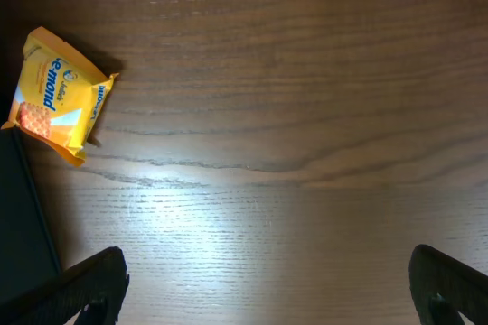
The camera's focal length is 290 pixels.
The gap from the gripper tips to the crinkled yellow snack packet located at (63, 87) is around 190 mm.
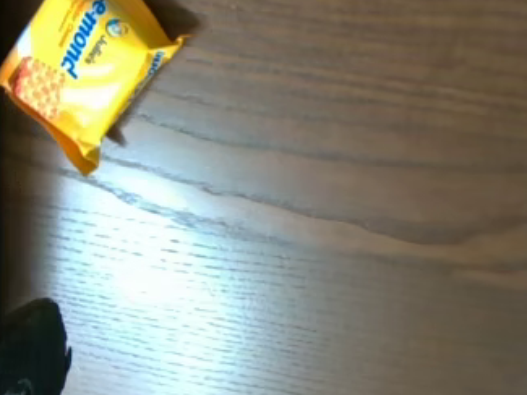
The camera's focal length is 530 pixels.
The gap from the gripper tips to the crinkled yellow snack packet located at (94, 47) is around 166 mm.
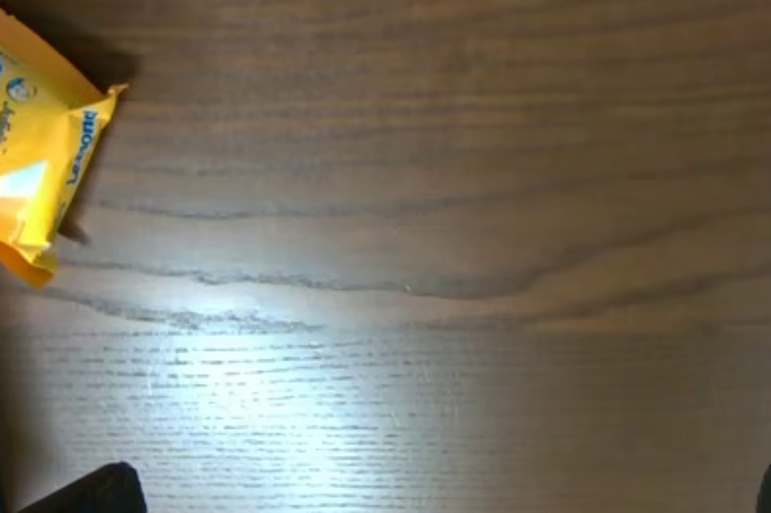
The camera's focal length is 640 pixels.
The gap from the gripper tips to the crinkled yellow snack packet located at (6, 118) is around 191 mm.
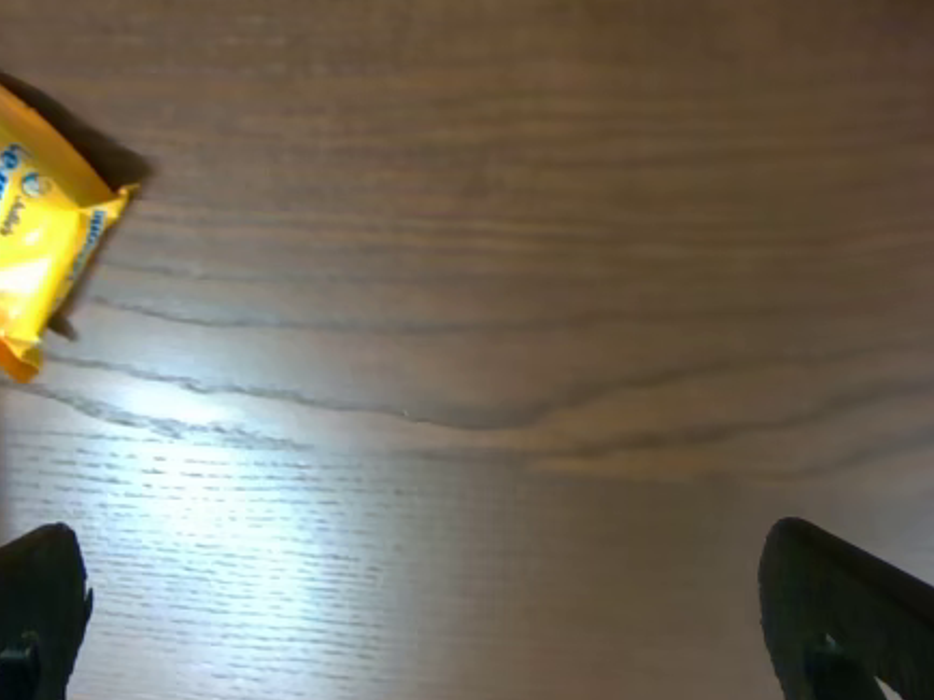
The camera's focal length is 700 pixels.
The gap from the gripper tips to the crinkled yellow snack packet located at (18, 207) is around 183 mm.
